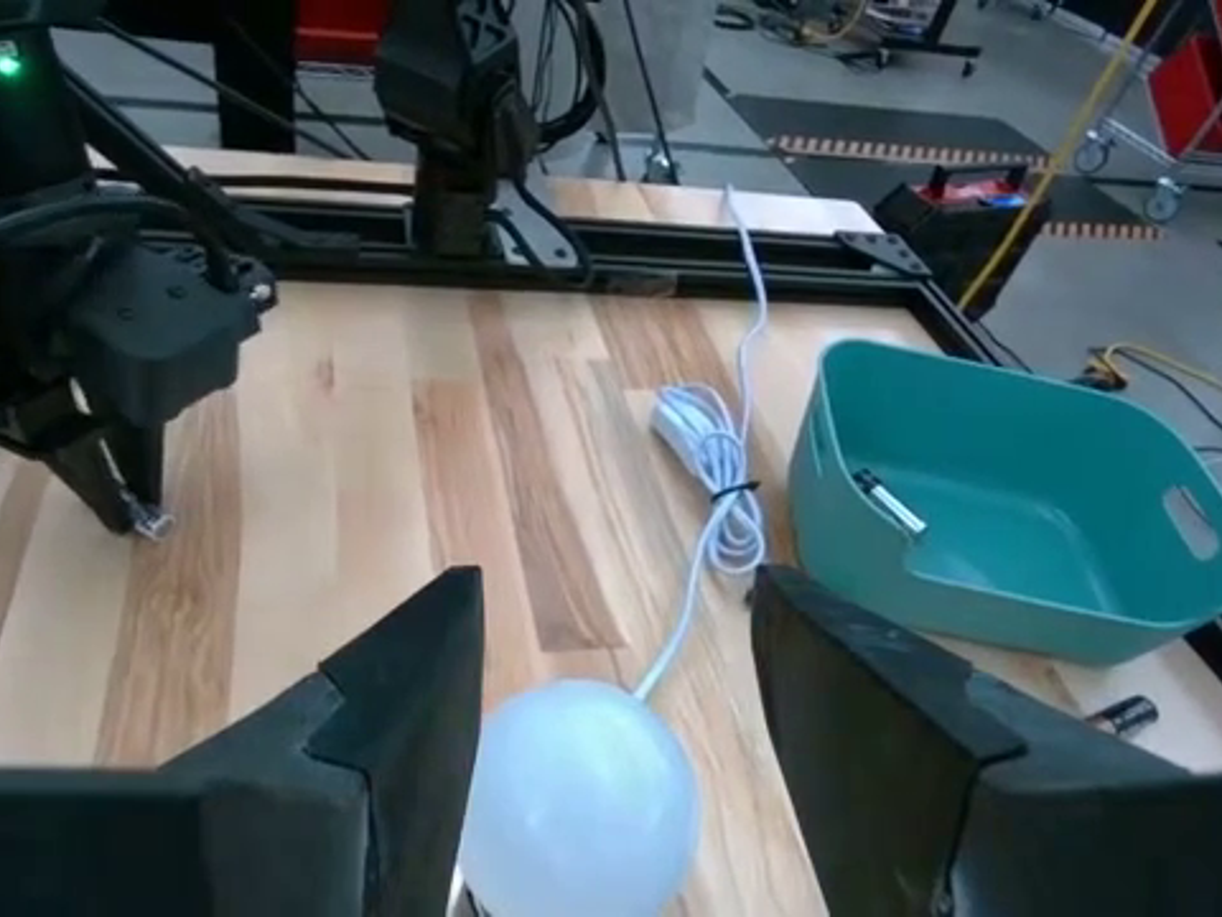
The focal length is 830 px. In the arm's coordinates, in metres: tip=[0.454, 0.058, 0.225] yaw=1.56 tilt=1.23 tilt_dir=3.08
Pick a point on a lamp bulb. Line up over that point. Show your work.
Lamp bulb: pixel (576, 790)
Spot straight below the gripper: (521, 894)
Error right in the picture ≈ 0.010 m
Error up in the picture ≈ 0.016 m
Picture right, in the arm's axes = (cos(yaw), sin(yaw)) = (cos(1.56), sin(1.56)) = (0.011, 1.000)
Picture up, in the arm's axes = (-sin(yaw), cos(yaw)) = (-1.000, 0.011)
Move = error right × picture right + error up × picture up = 0.010 × (0.011, 1.000) + 0.016 × (-1.000, 0.011) = (-0.016, 0.010) m
Target = tip + move = (0.454, 0.058) + (-0.016, 0.010) = (0.438, 0.068) m
Length of the move = √((-0.016)² + 0.010²) = 0.019 m
Already lined up (within 0.02 m)? 0.019 < 0.02, so yes
